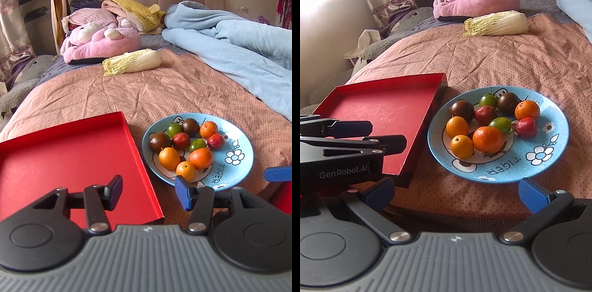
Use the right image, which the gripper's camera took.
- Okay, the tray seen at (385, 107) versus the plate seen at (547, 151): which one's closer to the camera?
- the plate
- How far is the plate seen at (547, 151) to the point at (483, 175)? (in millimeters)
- 93 millimeters
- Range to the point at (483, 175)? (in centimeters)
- 23.4 centimeters
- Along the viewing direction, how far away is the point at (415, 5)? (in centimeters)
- 128.0 centimeters
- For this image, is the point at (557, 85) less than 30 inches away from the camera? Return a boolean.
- true
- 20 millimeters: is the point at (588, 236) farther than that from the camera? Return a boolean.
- true
